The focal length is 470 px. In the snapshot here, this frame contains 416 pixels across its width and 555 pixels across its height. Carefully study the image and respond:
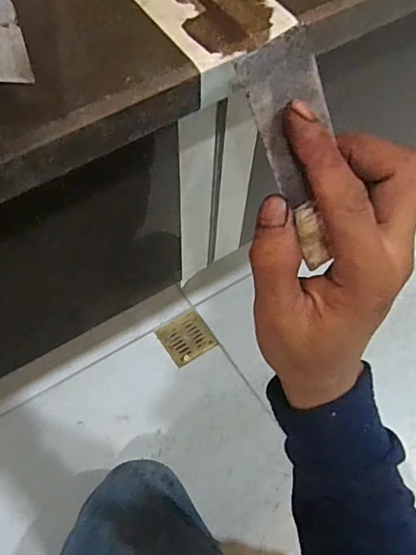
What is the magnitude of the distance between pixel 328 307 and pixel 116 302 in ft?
0.580

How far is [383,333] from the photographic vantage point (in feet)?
3.353

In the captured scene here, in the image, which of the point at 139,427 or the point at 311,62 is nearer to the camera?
the point at 311,62

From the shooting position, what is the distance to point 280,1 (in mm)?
242

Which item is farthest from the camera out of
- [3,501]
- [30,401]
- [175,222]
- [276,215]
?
[30,401]

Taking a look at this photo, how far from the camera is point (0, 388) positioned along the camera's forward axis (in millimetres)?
926

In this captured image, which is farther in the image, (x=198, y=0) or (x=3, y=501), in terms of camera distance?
(x=3, y=501)

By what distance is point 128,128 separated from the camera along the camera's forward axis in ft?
0.712

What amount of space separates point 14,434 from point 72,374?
0.165 m

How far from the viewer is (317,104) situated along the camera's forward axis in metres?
0.230

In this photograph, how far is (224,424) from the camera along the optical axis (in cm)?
91.7

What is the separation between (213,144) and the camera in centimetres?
29.1

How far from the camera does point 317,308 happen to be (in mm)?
238

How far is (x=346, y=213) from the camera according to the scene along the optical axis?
212 mm

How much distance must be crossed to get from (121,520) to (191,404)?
1.243ft

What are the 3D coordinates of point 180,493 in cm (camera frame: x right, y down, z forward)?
(-3.9, 31.0, 64.6)

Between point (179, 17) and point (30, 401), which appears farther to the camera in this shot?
point (30, 401)

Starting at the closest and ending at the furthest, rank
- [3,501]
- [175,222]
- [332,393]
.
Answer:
[332,393] < [175,222] < [3,501]

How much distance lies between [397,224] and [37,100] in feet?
0.557

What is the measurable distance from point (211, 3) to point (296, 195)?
0.098m

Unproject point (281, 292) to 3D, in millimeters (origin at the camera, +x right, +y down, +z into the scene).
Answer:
(35, 8, 229)

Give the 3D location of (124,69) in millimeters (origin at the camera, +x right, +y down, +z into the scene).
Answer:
(-37, -89, 218)

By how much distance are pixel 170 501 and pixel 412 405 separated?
56.9 cm
